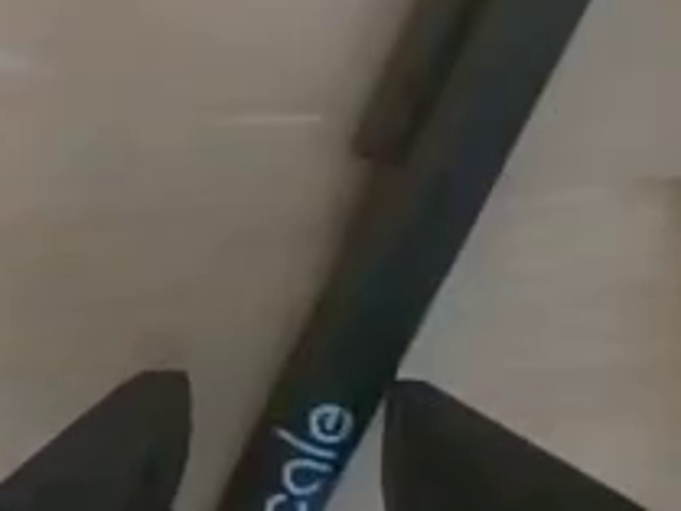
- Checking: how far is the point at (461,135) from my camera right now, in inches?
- Looks like 3.7 in.
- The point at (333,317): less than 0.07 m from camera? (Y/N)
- N
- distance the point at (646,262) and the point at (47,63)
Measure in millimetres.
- Just about 65 mm.
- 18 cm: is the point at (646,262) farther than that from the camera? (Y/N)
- N
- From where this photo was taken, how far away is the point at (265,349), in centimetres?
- I'd say 10.2 cm.
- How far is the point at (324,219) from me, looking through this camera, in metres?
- Close to 0.099 m.
